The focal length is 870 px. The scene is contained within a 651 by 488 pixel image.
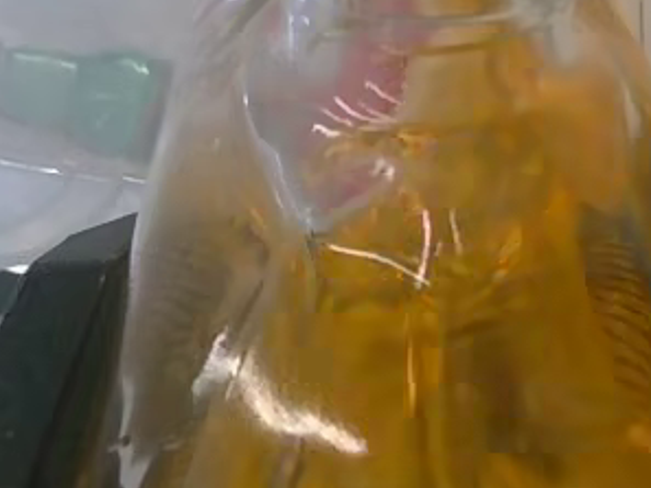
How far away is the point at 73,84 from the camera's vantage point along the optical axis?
0.246m

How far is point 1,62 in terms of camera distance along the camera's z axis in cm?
23.9

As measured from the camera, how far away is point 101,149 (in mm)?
265

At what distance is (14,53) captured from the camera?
0.238 metres

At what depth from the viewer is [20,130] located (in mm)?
257

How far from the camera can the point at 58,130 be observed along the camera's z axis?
10.14 inches

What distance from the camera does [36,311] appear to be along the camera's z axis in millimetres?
71

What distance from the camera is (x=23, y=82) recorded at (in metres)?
0.244
